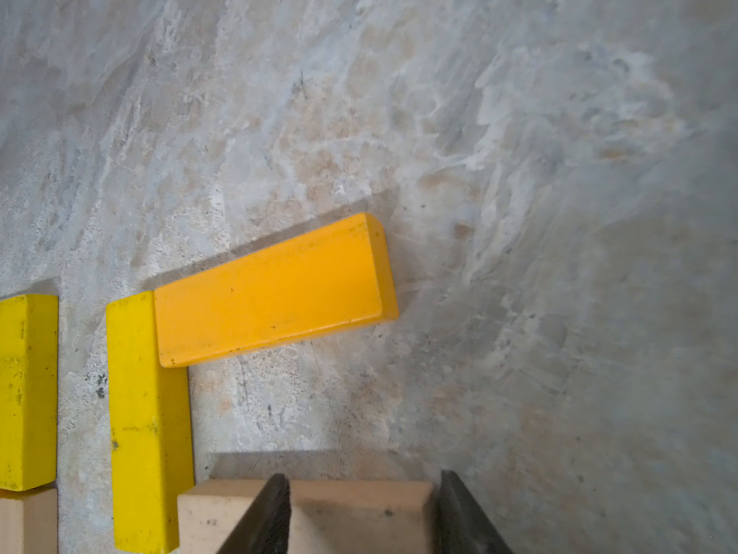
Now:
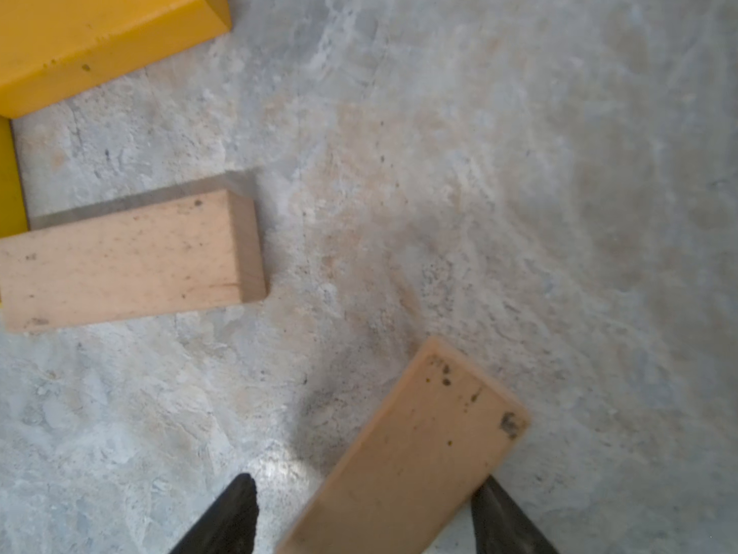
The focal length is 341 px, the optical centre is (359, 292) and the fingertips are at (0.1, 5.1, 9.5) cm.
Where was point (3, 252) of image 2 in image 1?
[186, 510]
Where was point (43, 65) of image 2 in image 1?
[229, 350]
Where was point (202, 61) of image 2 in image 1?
[367, 339]
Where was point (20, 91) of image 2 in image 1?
[204, 360]
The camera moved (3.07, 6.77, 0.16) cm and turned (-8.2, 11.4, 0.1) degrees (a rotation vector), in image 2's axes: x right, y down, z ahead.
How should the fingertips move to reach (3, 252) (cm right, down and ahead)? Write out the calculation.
Same point in image 1: (186, 510)
Lens distortion: small
Corrected for the turn = (186, 510) rotated by (8.2, -11.4, -0.1) degrees = (110, 469)
Parallax in y = 469 - 252 = 217 px
Pixels from centre = 469 - 292 = 177 px
Depth = (focal length × move down - pixels from centre × move ahead) / parallax = (341 × 6.77 - 177 × 0.16) / 217 = (2308.57 - 28.32) / 217 = 2280.25 / 217 = 10.5 cm
Right of the camera = (x - centre x) × depth / focal length = (3 - 359) × 10.5 / 341 = -11.0 cm
Down from the camera = (y - centre y) × depth / focal length = (252 - 292) × 10.5 / 341 = -1.2 cm
From the fingertips = (right, down, depth) - fingertips = (-11.0, -1.2, 10.5) - (0.1, 5.1, 9.5) = (-11.1, -6.3, 1.0) cm
Is that point where the fingertips would close? no
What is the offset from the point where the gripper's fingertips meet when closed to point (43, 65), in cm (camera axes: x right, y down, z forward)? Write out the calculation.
Same point in image 1: (229, 350)
Lens distortion: small
Corrected for the turn = (229, 350) rotated by (8.2, -11.4, -0.1) degrees = (146, 304)
Parallax in y = 304 - 65 = 239 px
Pixels from centre = 304 - 292 = 12 px
Depth = (focal length × move down - pixels from centre × move ahead) / parallax = (341 × 6.77 - 12 × 0.16) / 239 = (2308.57 - 1.92) / 239 = 2306.65 / 239 = 9.7 cm
Right of the camera ≈ -8.9 cm
Down from the camera ≈ -6.0 cm
From the fingertips = (right, down, depth) - fingertips = (-8.9, -6.0, 9.7) - (0.1, 5.1, 9.5) = (-9.0, -11.1, 0.2) cm
Is that point where the fingertips would close? no
